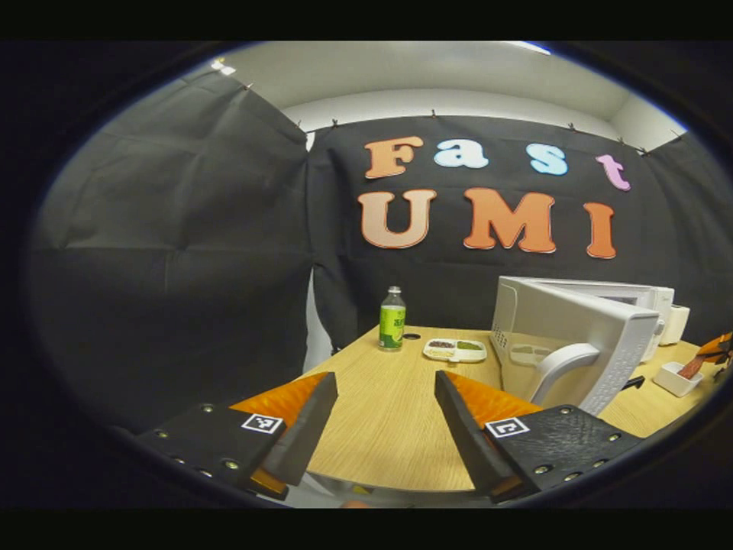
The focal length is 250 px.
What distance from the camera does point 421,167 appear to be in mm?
932

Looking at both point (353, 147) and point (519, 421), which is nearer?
point (519, 421)

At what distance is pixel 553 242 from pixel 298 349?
1.22 metres

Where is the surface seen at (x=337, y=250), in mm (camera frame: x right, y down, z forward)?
(-137, -130, 1116)

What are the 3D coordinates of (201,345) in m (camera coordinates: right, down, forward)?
(-0.493, 0.231, 0.574)

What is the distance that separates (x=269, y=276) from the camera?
84.1 centimetres

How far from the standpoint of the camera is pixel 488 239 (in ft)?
2.76

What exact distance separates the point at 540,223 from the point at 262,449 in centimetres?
103.8

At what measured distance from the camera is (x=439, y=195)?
35.36 inches

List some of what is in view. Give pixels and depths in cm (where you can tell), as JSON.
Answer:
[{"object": "divided white tray", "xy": [455, 349], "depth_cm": 59.9}, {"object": "food", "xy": [692, 367]}, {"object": "table", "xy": [392, 412], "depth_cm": 32.5}, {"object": "green-labelled bottle", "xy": [392, 319], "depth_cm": 57.6}]

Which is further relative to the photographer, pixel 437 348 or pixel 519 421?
pixel 437 348

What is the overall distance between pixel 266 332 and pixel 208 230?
47.3 centimetres

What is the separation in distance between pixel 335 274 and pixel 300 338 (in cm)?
37.5

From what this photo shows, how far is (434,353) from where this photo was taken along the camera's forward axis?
574 mm

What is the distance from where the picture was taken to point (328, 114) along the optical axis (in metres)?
1.21

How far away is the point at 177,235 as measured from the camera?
506 millimetres

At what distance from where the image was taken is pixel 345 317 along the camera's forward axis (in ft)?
3.72

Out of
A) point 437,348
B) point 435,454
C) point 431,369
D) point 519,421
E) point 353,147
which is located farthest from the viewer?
point 353,147
